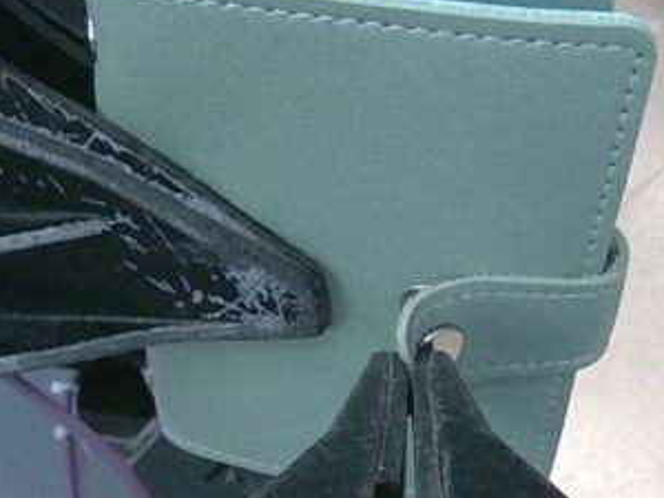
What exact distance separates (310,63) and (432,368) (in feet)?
0.145

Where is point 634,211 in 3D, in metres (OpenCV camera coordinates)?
(0.138, -0.017, 0.428)

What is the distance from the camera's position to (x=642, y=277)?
416 mm

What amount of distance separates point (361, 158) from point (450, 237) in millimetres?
18

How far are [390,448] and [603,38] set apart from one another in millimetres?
56

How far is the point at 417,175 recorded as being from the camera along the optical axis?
13.6 centimetres

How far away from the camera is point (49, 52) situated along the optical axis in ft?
0.509

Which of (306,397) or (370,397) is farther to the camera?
(306,397)

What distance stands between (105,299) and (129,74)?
4.0cm

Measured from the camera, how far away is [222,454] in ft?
0.618

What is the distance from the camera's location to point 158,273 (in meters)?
0.154

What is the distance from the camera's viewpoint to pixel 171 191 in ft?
0.474

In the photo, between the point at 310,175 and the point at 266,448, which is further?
the point at 266,448

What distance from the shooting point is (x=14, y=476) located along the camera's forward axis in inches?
25.63

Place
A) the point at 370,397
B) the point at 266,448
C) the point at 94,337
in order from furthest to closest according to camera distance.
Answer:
the point at 266,448, the point at 94,337, the point at 370,397

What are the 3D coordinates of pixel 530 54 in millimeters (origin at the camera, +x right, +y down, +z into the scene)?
(25, -25, 121)

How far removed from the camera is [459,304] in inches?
5.68

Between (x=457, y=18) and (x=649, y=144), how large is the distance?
336 millimetres

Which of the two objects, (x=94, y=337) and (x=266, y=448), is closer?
(x=94, y=337)

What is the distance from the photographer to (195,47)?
0.434 ft

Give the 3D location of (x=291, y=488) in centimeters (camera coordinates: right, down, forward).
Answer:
(-0.4, 2.3, 9.2)

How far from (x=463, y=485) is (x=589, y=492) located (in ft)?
1.130

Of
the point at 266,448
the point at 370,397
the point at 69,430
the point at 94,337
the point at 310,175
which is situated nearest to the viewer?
the point at 370,397
